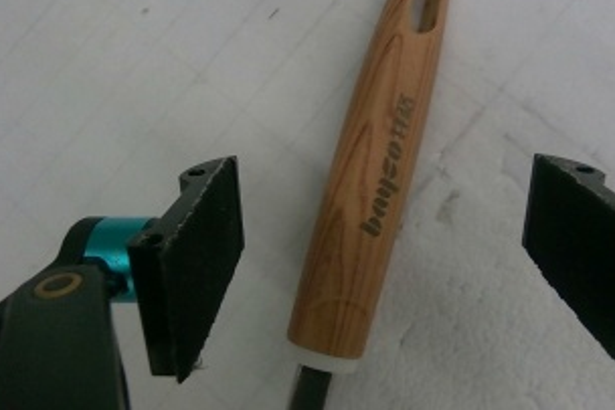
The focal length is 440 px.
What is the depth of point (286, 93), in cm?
14.0
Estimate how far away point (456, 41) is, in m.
0.138
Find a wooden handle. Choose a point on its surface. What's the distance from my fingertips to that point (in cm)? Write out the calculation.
Where the fingertips would meet: pixel (371, 201), depth ≈ 11.2 cm
Wooden handle: pixel (387, 114), depth ≈ 11.8 cm
Ahead = object depth − fingertip depth = 11.8 − 11.2 = 0.6 cm
Right of the fingertips ≈ 0.5 cm
Down from the fingertips ≈ -2.3 cm
Total distance = √(ahead² + right² + down²) = √(0.6² + 0.5² + (-2.3)²) = 2.4 cm
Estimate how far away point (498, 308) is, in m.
0.128
